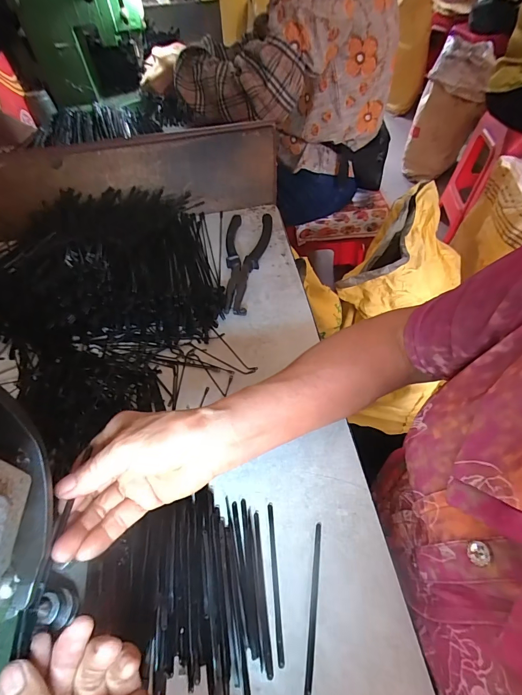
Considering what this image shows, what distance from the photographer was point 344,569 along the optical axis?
0.266m

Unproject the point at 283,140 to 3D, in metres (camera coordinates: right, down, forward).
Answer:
(0.060, -0.544, 0.925)

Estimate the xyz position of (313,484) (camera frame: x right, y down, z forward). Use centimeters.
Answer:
(4.5, 11.9, 30.6)

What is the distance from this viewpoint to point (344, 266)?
5.523 ft

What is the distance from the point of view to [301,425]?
28.7 centimetres

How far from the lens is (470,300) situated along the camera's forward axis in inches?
10.12

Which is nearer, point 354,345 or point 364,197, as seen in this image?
point 354,345

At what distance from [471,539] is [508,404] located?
0.267ft

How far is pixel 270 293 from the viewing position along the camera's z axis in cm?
45.1

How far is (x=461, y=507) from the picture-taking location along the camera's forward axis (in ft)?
0.687

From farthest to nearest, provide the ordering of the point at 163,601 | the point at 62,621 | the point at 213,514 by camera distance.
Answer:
the point at 213,514, the point at 163,601, the point at 62,621

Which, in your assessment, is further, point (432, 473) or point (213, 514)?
point (213, 514)

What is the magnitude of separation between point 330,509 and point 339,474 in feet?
0.103

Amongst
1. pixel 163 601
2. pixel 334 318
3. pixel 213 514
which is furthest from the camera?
pixel 334 318

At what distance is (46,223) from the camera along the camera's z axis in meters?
0.452

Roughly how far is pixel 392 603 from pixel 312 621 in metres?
0.058

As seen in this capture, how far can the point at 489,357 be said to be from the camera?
0.224 meters

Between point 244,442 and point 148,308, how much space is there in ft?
0.733

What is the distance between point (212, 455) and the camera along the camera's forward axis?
25.0cm

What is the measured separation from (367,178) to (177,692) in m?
1.094

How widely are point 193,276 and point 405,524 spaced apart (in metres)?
0.363

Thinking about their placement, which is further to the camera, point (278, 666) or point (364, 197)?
point (364, 197)

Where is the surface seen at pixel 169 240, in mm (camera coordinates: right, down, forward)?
(-132, -154, 509)
